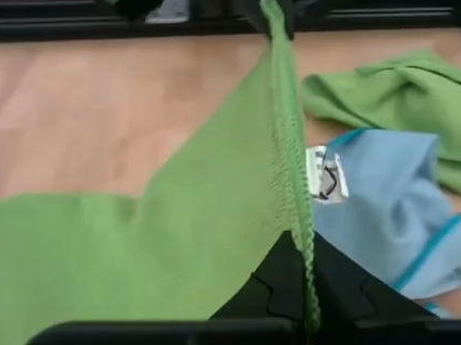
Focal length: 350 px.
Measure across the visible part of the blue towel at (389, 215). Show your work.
True span: about 16.0 cm
Endpoints: (352, 131), (426, 297)
Span in the image = sqrt((426 - 352)^2 + (297 - 131)^2) = 182 px
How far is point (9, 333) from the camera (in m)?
0.244
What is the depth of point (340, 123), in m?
0.385
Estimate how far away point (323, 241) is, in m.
0.098
